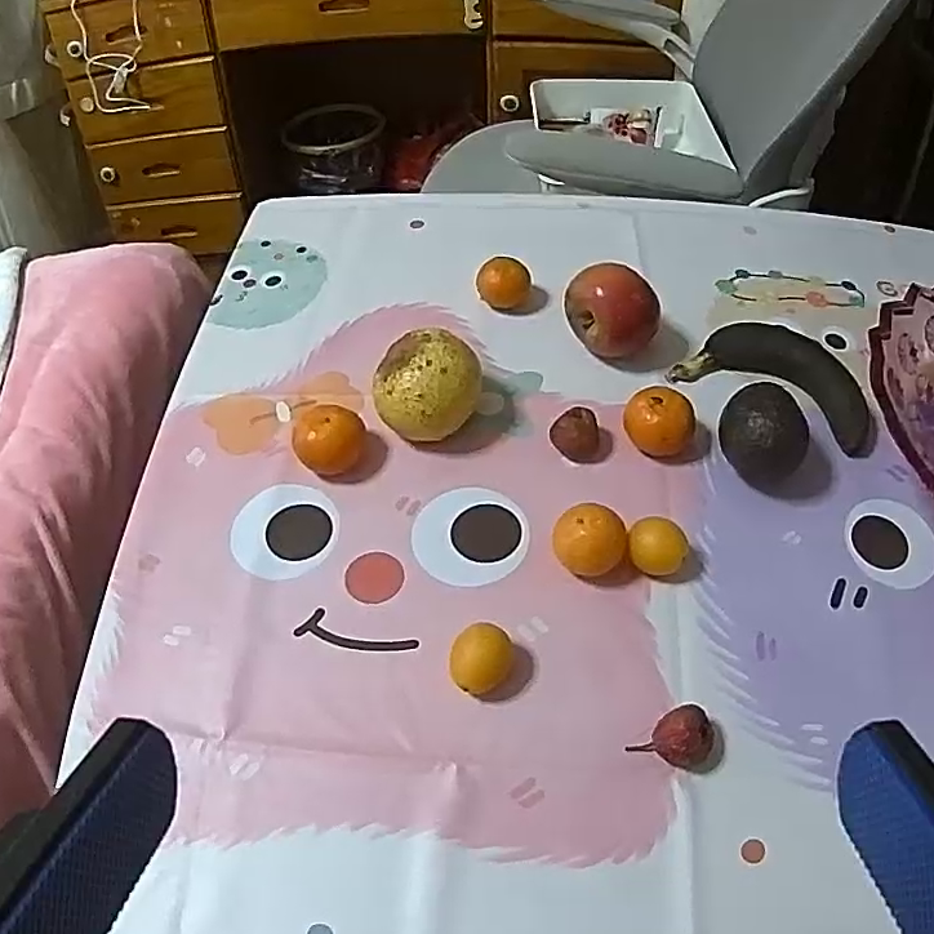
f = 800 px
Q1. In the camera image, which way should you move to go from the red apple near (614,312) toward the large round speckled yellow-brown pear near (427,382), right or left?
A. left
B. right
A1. A

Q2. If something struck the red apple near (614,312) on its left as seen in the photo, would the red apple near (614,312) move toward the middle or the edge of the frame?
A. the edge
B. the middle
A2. A

